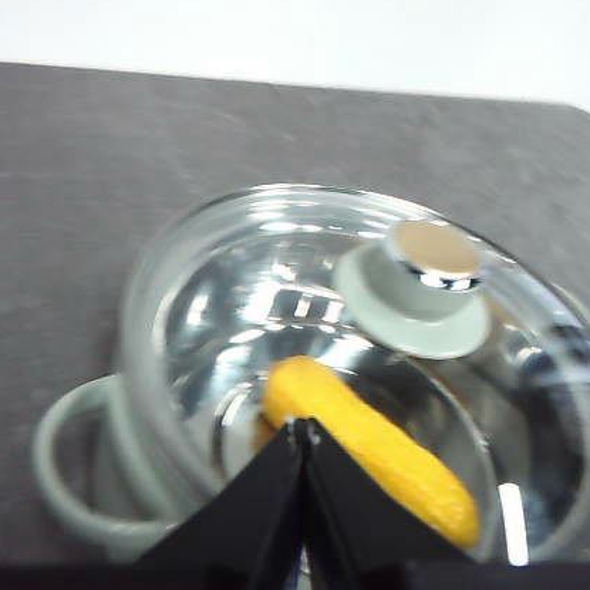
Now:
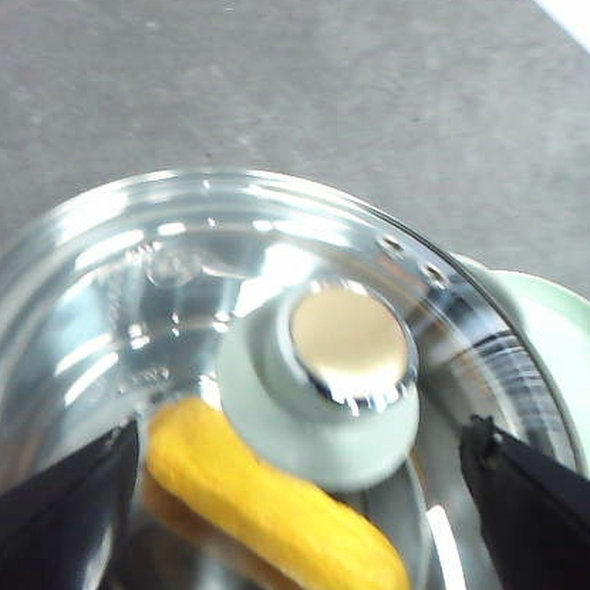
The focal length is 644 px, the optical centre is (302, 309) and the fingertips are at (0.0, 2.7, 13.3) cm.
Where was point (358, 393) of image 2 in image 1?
[443, 276]
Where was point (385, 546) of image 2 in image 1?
[457, 485]
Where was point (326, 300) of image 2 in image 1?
[422, 229]
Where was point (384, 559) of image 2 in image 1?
[455, 492]
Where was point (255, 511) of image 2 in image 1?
[348, 435]
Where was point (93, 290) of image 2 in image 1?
[246, 260]
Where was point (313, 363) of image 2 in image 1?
[411, 260]
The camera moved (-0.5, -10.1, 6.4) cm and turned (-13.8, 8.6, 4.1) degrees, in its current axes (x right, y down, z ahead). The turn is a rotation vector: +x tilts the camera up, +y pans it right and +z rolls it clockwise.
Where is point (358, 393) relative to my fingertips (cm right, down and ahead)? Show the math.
Same point in image 1: (443, 276)
Lens distortion: small
Without the rotation = (443, 276) rotated by (13.8, -8.6, -4.1) degrees = (339, 111)
Disparity in y = 111 - 393 = -282 px
Pixels from centre = 111 - 309 = -198 px
Depth = (focal length · move down - pixels from centre · move ahead) / disparity = (644 · (-10.1) - (-198) · 6.4) / (-282) = (-6504.4 - (-1267.2)) / (-282) = -5237.2 / (-282) = 18.6 cm
Right of the camera = (x - centre x) · depth / focal length = (358 - 302) · 18.6 / 644 = 1.6 cm
Down from the camera = (y - centre y) · depth / focal length = (393 - 309) · 18.6 / 644 = 2.4 cm
From the fingertips = (right, down, depth) - fingertips = (1.6, 2.4, 18.6) - (0.0, 2.7, 13.3) = (1.6, -0.3, 5.3) cm
Would the fingertips close on that exact spot? no
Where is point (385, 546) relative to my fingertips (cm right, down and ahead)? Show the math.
Same point in image 1: (457, 485)
Lens distortion: small
Without the rotation = (457, 485) rotated by (13.8, -8.6, -4.1) degrees = (360, 316)
Disparity in y = 316 - 546 = -230 px
Pixels from centre = 316 - 309 = 7 px
Depth = (focal length · move down - pixels from centre · move ahead) / disparity = (644 · (-10.1) - 7 · 6.4) / (-230) = (-6504.4 - 44.8) / (-230) = -6549.2 / (-230) = 28.5 cm
Right of the camera = (x - centre x) · depth / focal length = (385 - 302) · 28.5 / 644 = 3.7 cm
Down from the camera = (y - centre y) · depth / focal length = (546 - 309) · 28.5 / 644 = 10.5 cm
From the fingertips = (right, down, depth) - fingertips = (3.7, 10.5, 28.5) - (0.0, 2.7, 13.3) = (3.7, 7.8, 15.2) cm
Would the fingertips close on that exact spot? no
